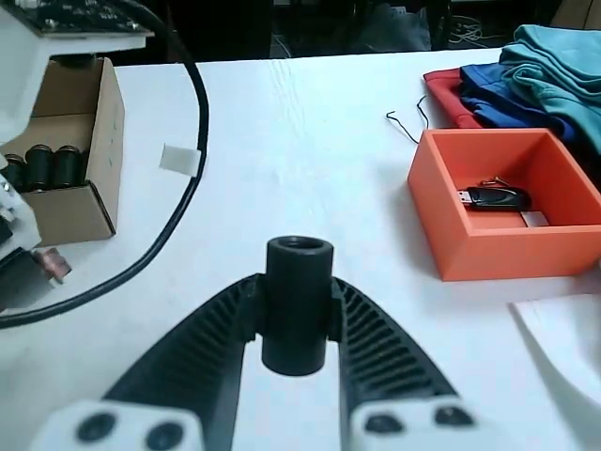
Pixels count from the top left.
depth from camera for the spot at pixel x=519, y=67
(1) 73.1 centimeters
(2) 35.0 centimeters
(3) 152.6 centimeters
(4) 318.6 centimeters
(2)
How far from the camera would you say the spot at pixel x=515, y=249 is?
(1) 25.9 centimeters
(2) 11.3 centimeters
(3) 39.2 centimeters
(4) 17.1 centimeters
(1)
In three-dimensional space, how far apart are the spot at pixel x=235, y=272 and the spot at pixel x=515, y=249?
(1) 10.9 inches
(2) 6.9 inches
(2)
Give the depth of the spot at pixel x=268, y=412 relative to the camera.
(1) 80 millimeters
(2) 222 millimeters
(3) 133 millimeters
(2)
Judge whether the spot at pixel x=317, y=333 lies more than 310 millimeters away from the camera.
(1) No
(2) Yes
(1)
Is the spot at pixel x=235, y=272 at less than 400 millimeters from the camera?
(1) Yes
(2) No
(1)
